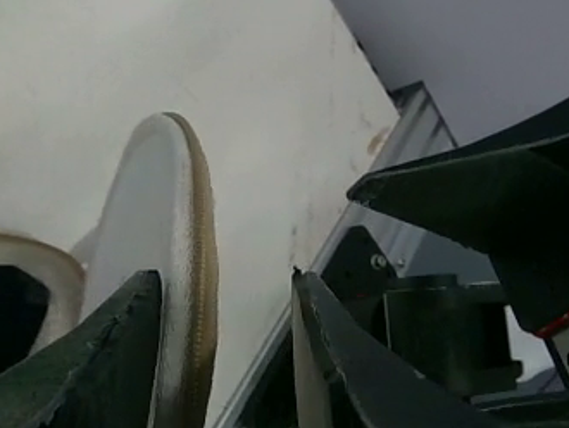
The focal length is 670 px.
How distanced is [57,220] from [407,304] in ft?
0.722

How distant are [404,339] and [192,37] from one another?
259 millimetres

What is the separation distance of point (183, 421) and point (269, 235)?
38.8 centimetres

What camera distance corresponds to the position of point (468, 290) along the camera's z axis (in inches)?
17.17

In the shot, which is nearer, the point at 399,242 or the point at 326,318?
the point at 326,318

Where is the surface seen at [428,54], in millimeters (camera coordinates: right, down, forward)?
(145, -161, 668)

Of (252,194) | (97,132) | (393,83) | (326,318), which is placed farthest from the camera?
(393,83)

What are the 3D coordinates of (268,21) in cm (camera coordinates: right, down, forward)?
(-1.4, -16.0, 55.0)

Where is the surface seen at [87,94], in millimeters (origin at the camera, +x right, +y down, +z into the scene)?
(-125, -76, 417)

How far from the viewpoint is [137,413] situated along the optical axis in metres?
0.111

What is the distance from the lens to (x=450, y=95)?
0.693 metres

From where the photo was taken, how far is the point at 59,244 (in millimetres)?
392

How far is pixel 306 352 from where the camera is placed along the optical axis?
10.6cm

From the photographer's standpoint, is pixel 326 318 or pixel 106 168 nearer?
pixel 326 318

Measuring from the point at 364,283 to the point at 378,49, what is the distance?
0.259 metres

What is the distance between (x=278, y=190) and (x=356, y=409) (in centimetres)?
45.7

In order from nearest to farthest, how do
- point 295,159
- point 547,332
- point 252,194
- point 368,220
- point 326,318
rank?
point 326,318 → point 547,332 → point 252,194 → point 295,159 → point 368,220

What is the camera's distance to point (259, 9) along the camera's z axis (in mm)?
545

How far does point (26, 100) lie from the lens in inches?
15.26

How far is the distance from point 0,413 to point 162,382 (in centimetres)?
6.0

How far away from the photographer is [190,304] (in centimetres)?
14.2

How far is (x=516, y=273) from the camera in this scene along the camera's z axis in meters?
0.266
